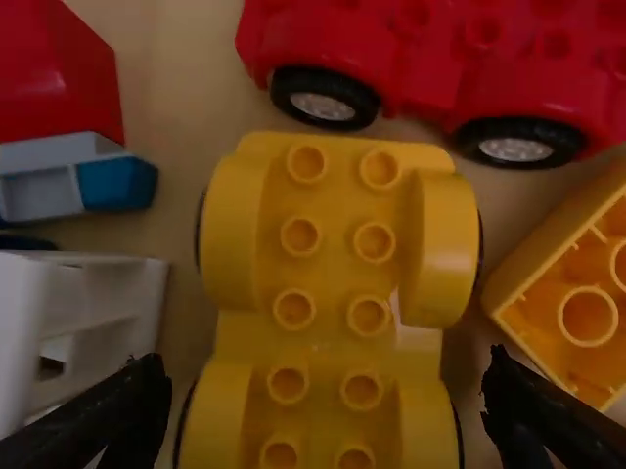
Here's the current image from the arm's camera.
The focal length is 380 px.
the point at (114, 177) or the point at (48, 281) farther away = point at (114, 177)
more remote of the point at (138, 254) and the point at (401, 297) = point at (138, 254)
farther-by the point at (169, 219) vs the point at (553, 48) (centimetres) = 3
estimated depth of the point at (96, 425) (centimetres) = 7
